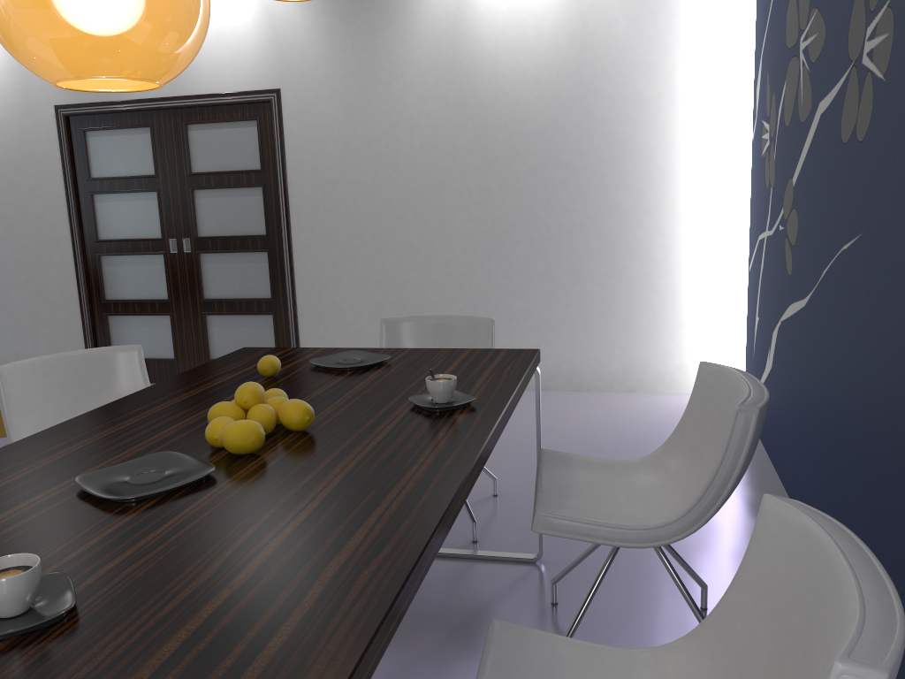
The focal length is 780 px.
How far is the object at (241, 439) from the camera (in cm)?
170.6
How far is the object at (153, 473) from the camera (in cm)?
157.0
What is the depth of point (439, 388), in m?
2.02
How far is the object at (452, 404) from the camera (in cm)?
205.3
